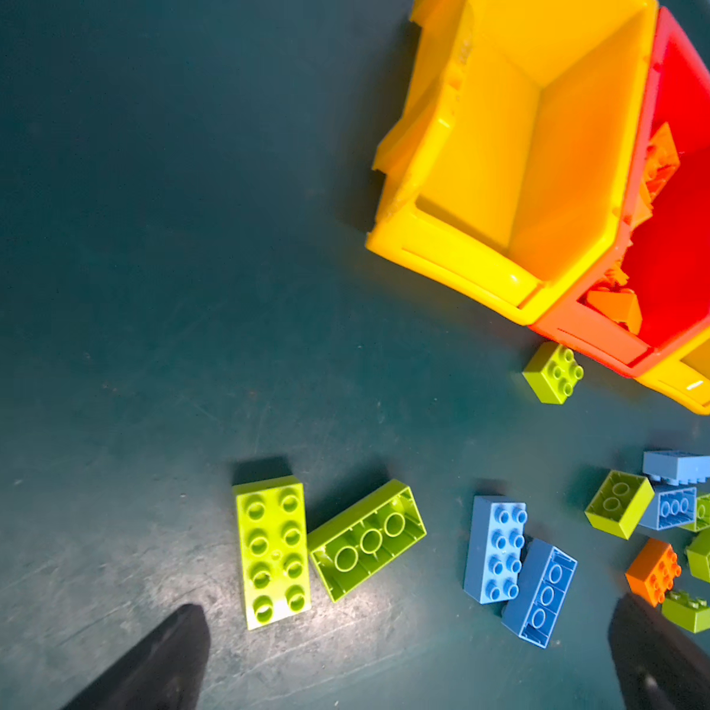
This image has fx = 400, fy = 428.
Prompt: If the small green brick @ (618,506) were moved to the other side of the lime green lego @ (354,545), which way would it travel in the picture, left or right?
Response: left

Prompt: Would pulling the red container @ (673,252) to the right bring it closer to the centre of the photo?
Response: no

Prompt: Taking horizontal pixel position as a number rising toward the right, does the lime green lego @ (354,545) score lower than the small green lego @ (555,373)?
Response: yes

Prompt: To turn away from the small green lego @ (555,373), should the wrist camera pan left or right?
Response: left

Prompt: A caption banner slides in from one edge of the photo. From which edge, top or bottom, must it come to cover the small green lego @ (555,373) before the small green brick @ (618,506)?
Response: top

Prompt: To push the red container @ (673,252) aside, should the gripper travel along the left or right part of the frame?
Response: right

